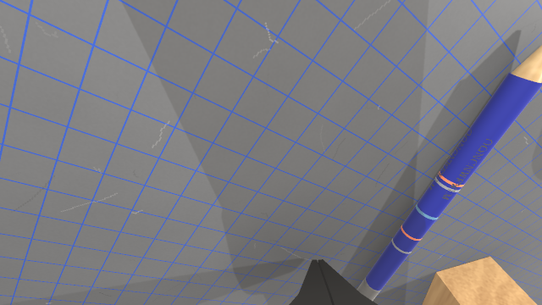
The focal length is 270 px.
Does the ray from the fingers go within 30 mm of point (295, 280)? Return a boolean.
Answer:
true
Tell me how the hand must move, in its own frame, to be at the pen.
Answer:
right by 49 mm, then up by 54 mm, then back by 9 mm
Sideways move to line up with point (415, 302), please.
Answer:
right by 80 mm
If the end effector travels 70 mm straight along where it's pointed, does it stop short of point (415, 302)? Return a boolean.
Answer:
false
How far forward is point (460, 288), measured from the fingertips along where the gripper points?
Answer:
22 mm
